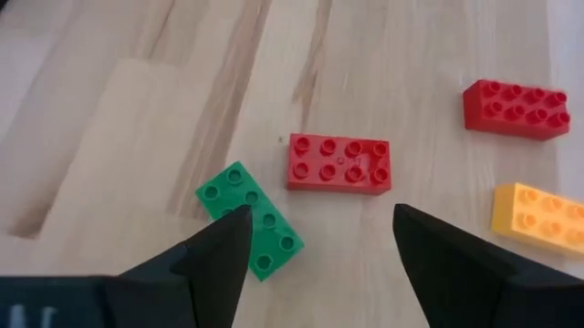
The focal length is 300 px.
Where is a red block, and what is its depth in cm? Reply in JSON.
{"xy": [512, 109], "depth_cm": 20.0}
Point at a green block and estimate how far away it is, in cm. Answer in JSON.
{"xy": [232, 190], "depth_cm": 17.0}
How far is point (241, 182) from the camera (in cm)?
17.0
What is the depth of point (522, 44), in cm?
24.4
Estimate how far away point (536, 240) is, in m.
0.184
